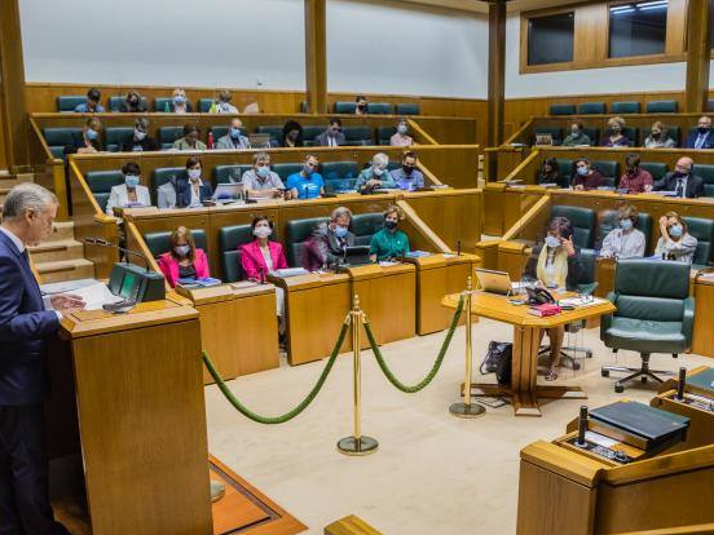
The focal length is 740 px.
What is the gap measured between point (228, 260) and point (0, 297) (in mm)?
3448

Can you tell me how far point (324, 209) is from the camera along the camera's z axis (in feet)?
22.4

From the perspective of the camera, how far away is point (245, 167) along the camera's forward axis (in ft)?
24.3

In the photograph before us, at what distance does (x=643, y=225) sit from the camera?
6.98 meters

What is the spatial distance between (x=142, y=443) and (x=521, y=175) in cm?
735

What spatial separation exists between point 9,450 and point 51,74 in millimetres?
8971

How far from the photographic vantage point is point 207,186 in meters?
6.96

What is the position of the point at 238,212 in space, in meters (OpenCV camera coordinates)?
(-1.00, -0.46, 6.34)

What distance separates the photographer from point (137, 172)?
6.55m

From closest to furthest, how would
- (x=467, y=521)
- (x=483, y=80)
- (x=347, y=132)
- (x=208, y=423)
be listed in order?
(x=467, y=521) < (x=208, y=423) < (x=347, y=132) < (x=483, y=80)

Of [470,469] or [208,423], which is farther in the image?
[208,423]

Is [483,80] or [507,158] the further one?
[483,80]

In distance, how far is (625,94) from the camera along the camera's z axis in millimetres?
13109

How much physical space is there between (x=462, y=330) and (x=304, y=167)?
7.77ft

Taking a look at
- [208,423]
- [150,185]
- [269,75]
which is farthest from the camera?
[269,75]

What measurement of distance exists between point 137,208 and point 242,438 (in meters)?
2.42

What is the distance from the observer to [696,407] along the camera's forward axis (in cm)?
323

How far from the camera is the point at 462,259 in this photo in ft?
22.7

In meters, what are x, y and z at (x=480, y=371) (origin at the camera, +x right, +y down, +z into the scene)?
(0.96, 0.81, 5.70)

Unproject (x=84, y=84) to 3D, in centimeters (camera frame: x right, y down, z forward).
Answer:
(-388, -261, 1087)

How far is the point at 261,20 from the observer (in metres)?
12.7

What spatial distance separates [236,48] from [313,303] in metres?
7.63
